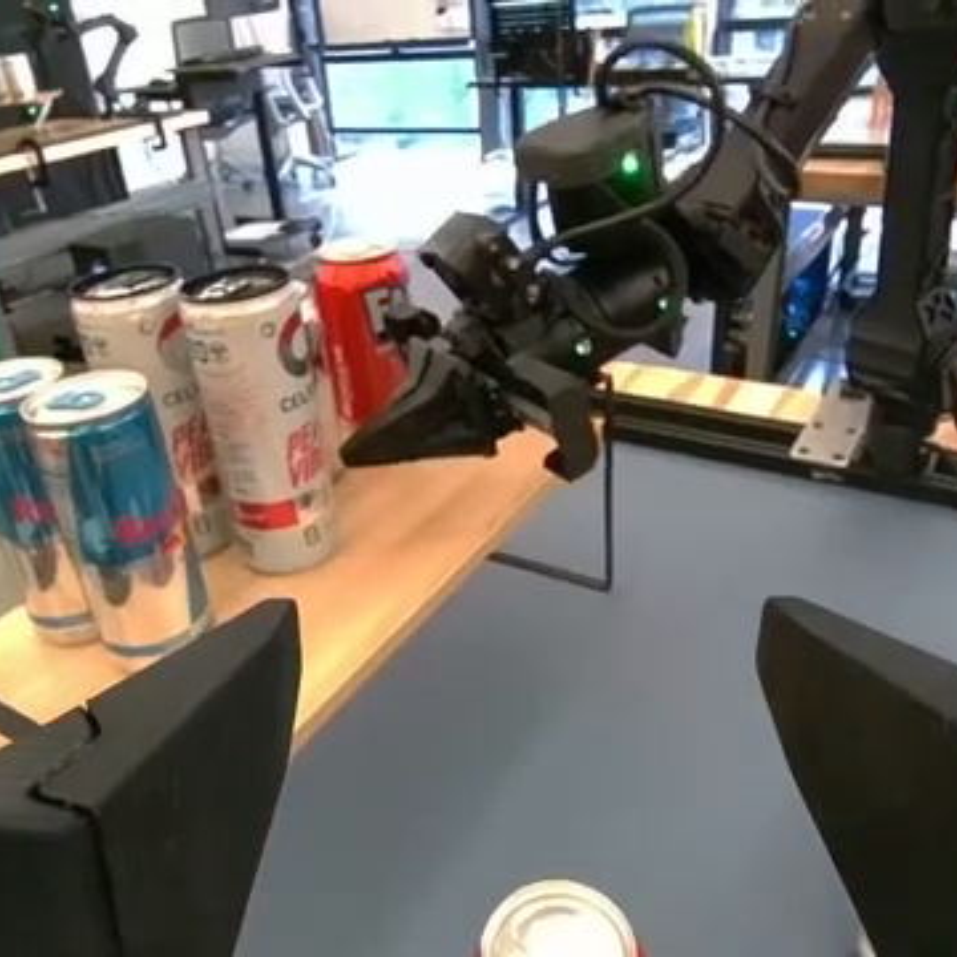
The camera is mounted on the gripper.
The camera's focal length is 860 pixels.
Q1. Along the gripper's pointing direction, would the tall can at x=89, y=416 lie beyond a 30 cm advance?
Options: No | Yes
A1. No

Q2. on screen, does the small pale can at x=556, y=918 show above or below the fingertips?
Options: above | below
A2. below

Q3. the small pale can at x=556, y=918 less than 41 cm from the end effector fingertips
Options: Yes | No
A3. Yes

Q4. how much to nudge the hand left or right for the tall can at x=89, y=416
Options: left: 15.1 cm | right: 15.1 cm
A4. left: 15.1 cm

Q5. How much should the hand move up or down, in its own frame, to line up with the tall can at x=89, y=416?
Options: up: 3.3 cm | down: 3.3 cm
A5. down: 3.3 cm

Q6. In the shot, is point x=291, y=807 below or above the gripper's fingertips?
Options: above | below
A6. below

